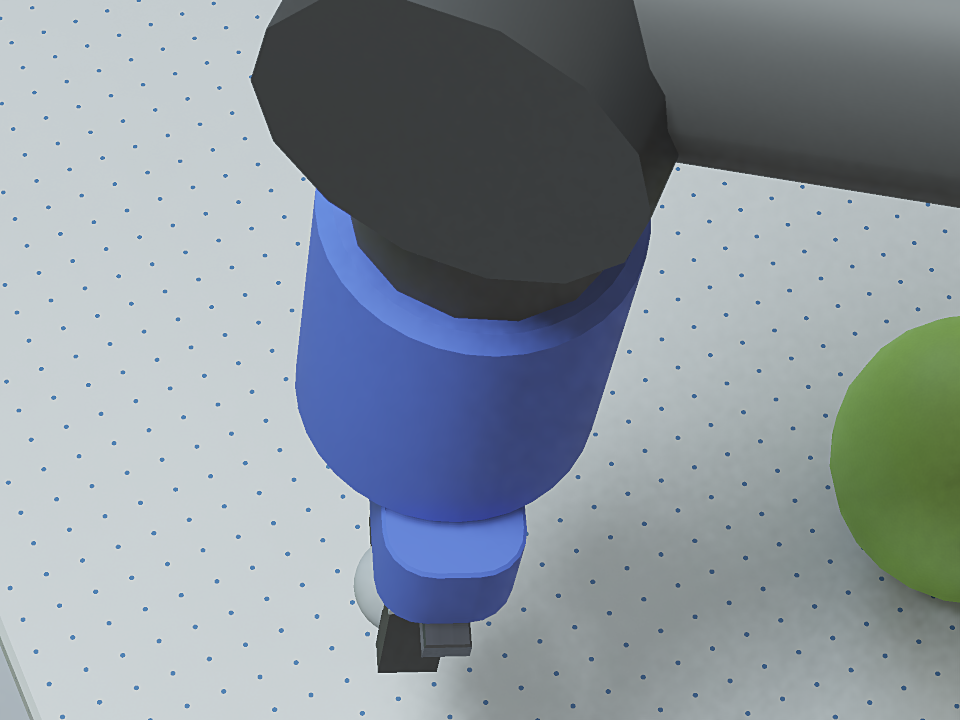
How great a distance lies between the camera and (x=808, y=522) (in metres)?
0.807

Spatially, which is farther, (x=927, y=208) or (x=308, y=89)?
(x=927, y=208)

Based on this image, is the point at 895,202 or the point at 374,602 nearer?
the point at 374,602

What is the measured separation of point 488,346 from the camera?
1.687ft

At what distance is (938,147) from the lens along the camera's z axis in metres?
0.420

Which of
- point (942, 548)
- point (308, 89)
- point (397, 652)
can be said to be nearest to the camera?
point (308, 89)

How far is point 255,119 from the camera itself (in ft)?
2.888

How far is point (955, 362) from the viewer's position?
2.461ft

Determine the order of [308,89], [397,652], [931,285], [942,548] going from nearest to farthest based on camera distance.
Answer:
1. [308,89]
2. [397,652]
3. [942,548]
4. [931,285]

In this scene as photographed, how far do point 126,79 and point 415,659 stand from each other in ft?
0.946

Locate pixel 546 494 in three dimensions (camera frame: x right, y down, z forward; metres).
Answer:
(0.020, 0.040, 0.810)

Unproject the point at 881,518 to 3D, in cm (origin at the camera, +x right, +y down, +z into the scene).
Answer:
(11.0, 4.3, 75.3)

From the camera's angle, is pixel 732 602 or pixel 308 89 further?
pixel 732 602

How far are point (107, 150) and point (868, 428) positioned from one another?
26.8 centimetres

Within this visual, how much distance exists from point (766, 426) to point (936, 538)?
0.303 ft

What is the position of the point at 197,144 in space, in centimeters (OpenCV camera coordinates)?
(-9.0, -6.8, 87.5)

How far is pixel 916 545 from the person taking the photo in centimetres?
74.9

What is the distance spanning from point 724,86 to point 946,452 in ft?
1.078

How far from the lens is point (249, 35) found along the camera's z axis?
0.898 metres

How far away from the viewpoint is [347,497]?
80.9 centimetres

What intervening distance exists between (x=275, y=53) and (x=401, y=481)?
0.141 m

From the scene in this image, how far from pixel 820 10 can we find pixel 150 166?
47.7 centimetres

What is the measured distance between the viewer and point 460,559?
0.576 m
